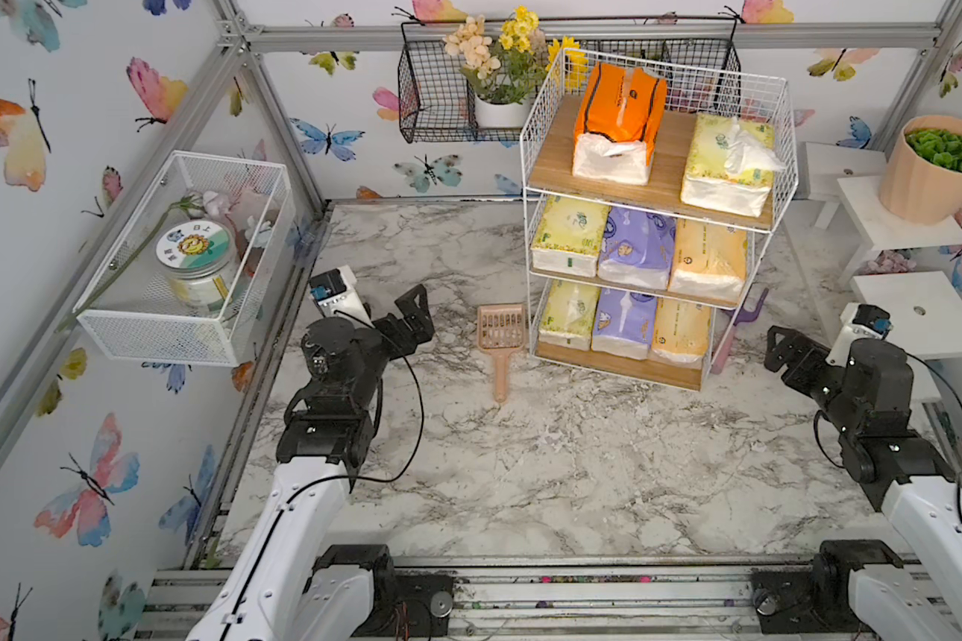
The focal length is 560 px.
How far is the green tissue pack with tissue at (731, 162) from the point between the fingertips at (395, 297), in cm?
48.9
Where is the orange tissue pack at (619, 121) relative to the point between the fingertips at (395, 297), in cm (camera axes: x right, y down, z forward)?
30.3, -21.3, -15.8
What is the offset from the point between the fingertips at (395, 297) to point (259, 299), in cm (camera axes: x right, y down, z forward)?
-14.7, -0.4, -9.2
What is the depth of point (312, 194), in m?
1.214
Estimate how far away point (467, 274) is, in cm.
111.3
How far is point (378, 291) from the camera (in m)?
1.087
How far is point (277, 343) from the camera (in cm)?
107.1
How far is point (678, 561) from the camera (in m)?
0.809
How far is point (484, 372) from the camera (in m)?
0.979
